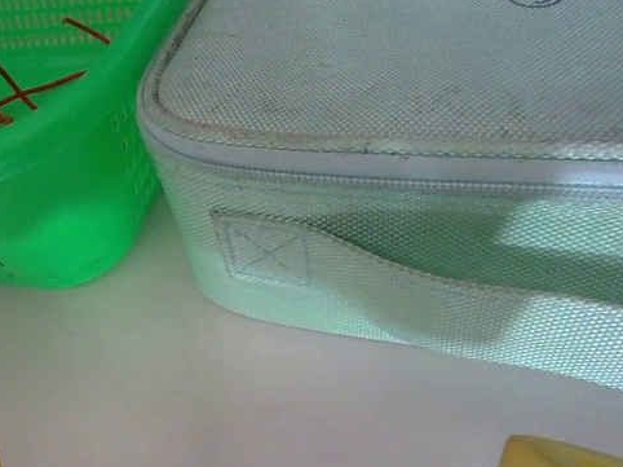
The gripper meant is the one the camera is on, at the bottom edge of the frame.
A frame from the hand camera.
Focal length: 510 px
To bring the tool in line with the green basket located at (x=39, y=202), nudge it left.
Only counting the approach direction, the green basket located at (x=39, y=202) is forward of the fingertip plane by 9 cm.
